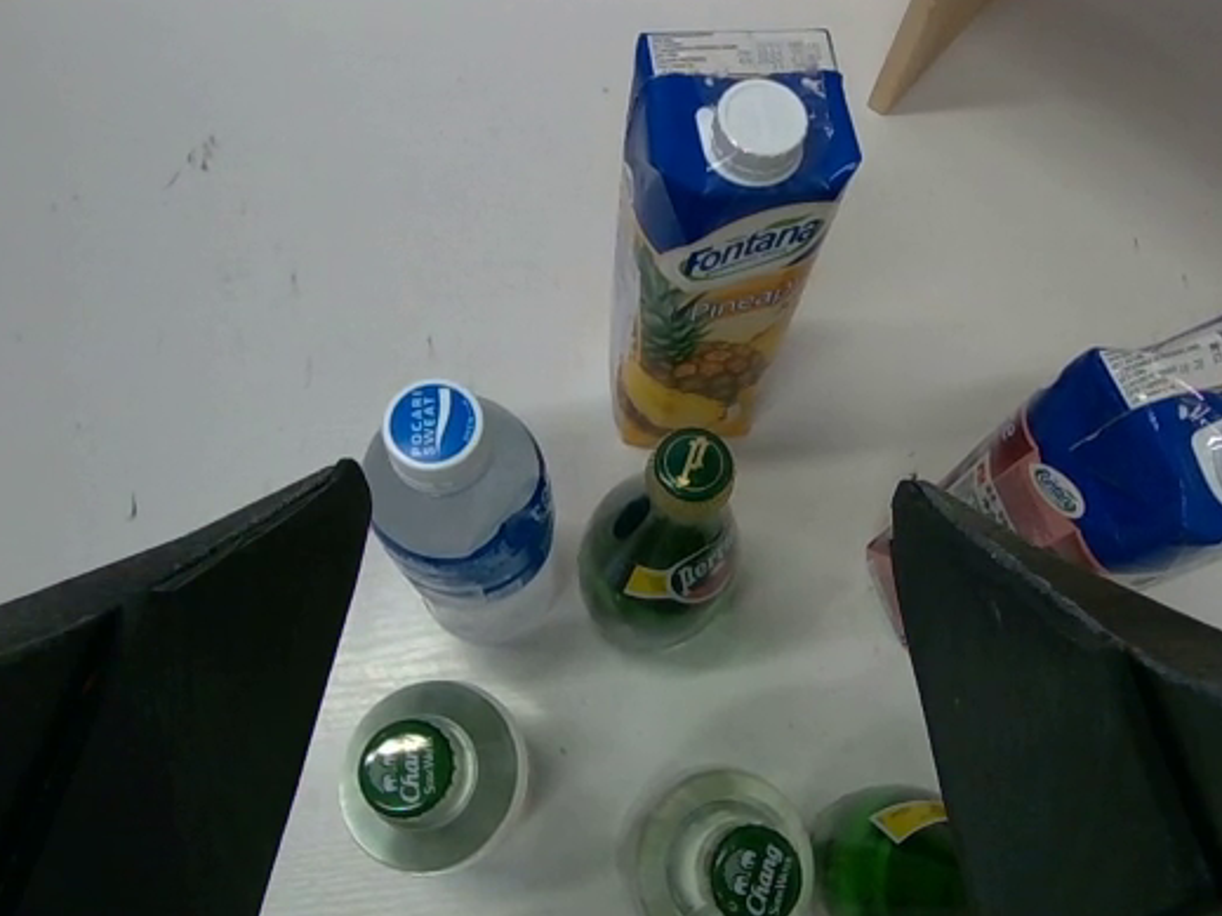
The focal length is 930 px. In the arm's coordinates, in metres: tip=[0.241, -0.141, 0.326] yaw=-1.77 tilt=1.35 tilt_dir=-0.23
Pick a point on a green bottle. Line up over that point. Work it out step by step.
Green bottle: pixel (658, 542)
Going straight down, the gripper lands at: (566, 720)
Error right in the image ≈ 0.025 m
Error up in the image ≈ 0.046 m
Image right, in the arm's axes = (cos(yaw), sin(yaw)) = (cos(-1.77), sin(-1.77)) = (-0.198, -0.980)
Image up, in the arm's axes = (-sin(yaw), cos(yaw)) = (0.980, -0.198)
Move = error right · image right + error up · image up = 0.025 · (-0.198, -0.980) + 0.046 · (0.980, -0.198) = (0.040, -0.034) m
Goal = tip + move = (0.241, -0.141) + (0.040, -0.034) = (0.281, -0.175) m
Length of the move = √(0.040² + (-0.034)²) = 0.052 m
Lined up before moving (within 0.02 m)? 0.052 ≥ 0.02, so no
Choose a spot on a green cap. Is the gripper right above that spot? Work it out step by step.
Green cap: pixel (756, 872)
Going straight down, the gripper lands at: (566, 720)
Error right in the image ≈ 0.052 m
Error up in the image ≈ -0.058 m
Image right, in the arm's axes = (cos(yaw), sin(yaw)) = (cos(-1.77), sin(-1.77)) = (-0.198, -0.980)
Image up, in the arm's axes = (-sin(yaw), cos(yaw)) = (0.980, -0.198)
Move = error right · image right + error up · image up = 0.052 · (-0.198, -0.980) + (-0.058) · (0.980, -0.198) = (-0.067, -0.039) m
Goal = tip + move = (0.241, -0.141) + (-0.067, -0.039) = (0.174, -0.180) m
Length of the move = √((-0.067)² + (-0.039)²) = 0.078 m
Lined up (within 0.02 m)? 0.078 ≥ 0.02, so no
